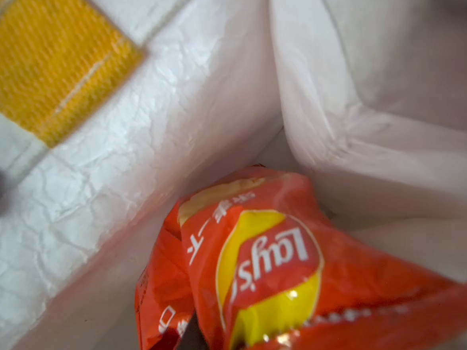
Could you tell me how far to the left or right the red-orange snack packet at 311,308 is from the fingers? Approximately 2 cm right.
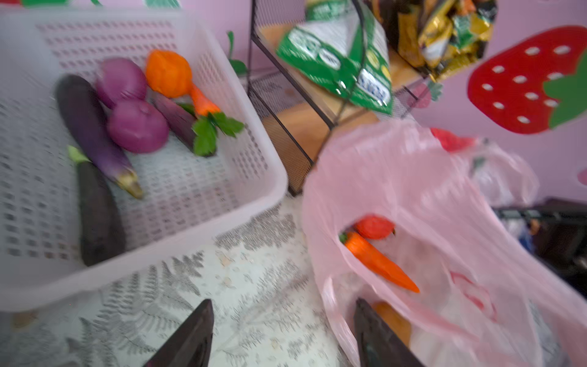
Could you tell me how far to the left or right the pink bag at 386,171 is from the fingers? Approximately 9 cm right.
